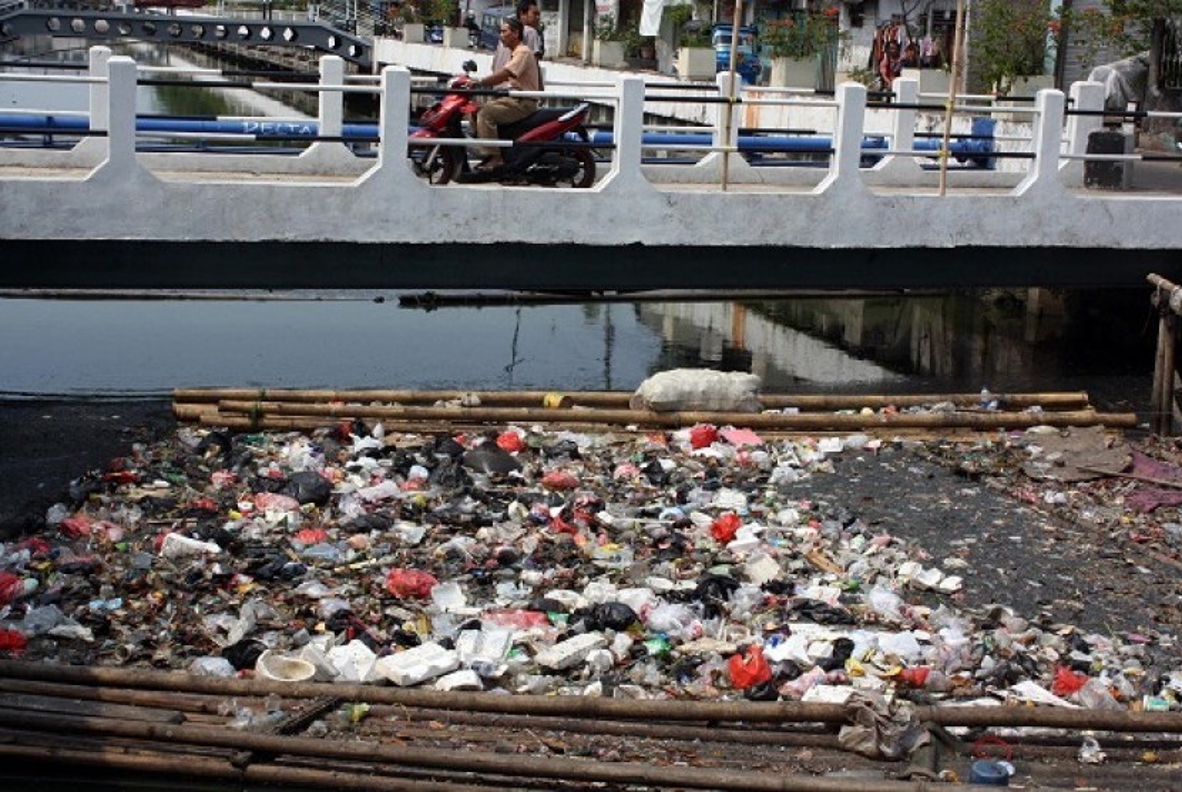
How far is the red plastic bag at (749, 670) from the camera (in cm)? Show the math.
Edges: (728, 677), (767, 660)
Actual size ≈ 20.4 cm
Size in the image = √((767 − 728)² + (677 − 660)²) = 43 px
Focal length ≈ 1780 px
Distance from the camera = focal length × actual size / size in the image = 1780 × 20.4 / 43 = 844.5 cm
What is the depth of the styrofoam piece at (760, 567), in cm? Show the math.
Edges: (744, 569), (780, 569)
Actual size ≈ 20.4 cm
Size in the image = 780 − 744 = 36 px
Distance from the camera = focal length × actual size / size in the image = 1780 × 20.4 / 36 = 1008.7 cm
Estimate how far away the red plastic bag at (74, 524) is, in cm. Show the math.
Edges: (60, 526), (92, 526)
Actual size ≈ 18.9 cm
Size in the image = 92 − 60 = 32 px
Distance from the camera = focal length × actual size / size in the image = 1780 × 18.9 / 32 = 1051.3 cm
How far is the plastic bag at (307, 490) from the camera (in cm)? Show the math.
Edges: (282, 487), (332, 487)
Actual size ≈ 31.8 cm
Size in the image = 332 − 282 = 50 px
Distance from the camera = focal length × actual size / size in the image = 1780 × 31.8 / 50 = 1132.1 cm
